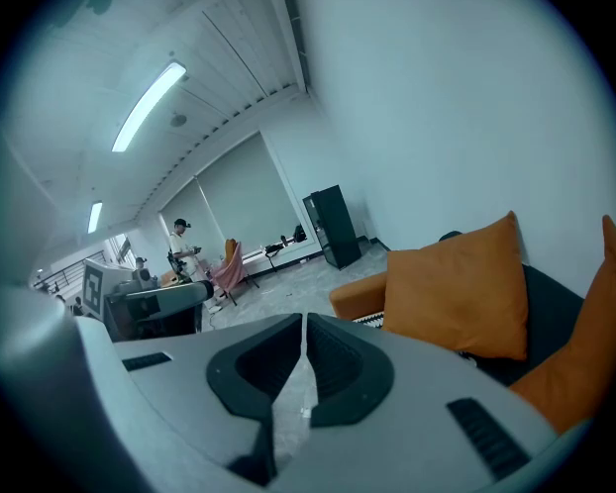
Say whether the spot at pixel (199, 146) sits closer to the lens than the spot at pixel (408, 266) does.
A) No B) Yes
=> A) No
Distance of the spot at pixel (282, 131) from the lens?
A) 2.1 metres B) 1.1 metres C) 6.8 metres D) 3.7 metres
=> A) 2.1 metres
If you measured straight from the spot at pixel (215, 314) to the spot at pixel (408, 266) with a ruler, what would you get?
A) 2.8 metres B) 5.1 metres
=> A) 2.8 metres
